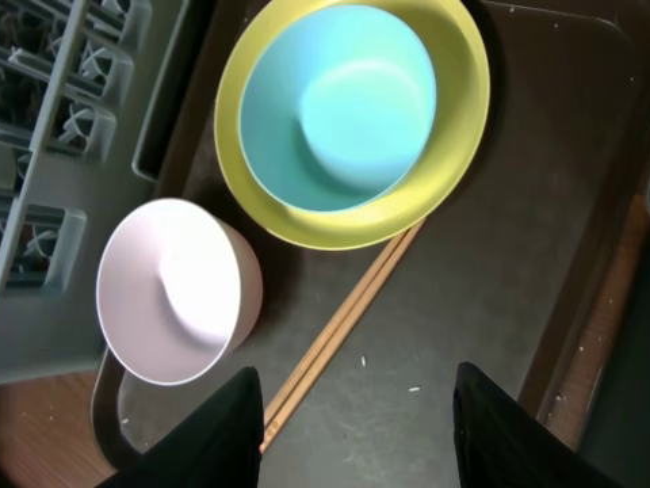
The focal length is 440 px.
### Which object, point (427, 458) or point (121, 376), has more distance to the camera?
point (121, 376)

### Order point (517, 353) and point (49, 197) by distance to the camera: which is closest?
point (517, 353)

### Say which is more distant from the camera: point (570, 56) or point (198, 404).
point (198, 404)

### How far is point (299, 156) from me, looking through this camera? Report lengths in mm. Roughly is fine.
300mm

